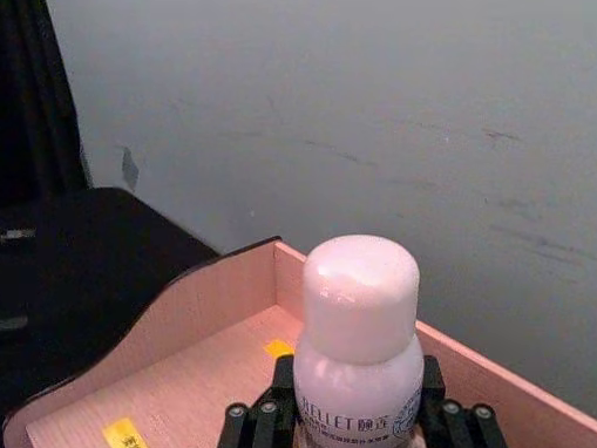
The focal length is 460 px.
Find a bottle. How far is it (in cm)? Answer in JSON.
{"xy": [359, 357], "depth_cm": 12.4}
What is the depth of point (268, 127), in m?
0.448
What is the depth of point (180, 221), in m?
0.671
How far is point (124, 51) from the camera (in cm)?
62.3
